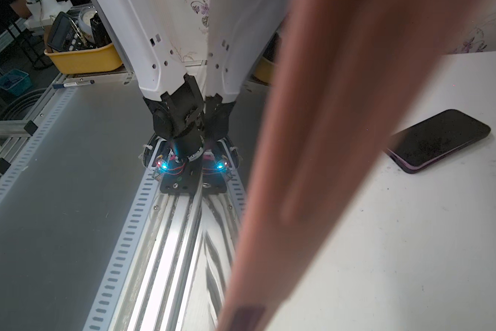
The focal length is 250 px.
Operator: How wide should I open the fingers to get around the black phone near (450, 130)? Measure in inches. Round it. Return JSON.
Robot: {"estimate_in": 3}
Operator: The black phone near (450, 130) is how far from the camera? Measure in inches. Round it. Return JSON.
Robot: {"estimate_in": 15}
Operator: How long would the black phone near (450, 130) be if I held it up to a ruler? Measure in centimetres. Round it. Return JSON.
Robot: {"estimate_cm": 14}
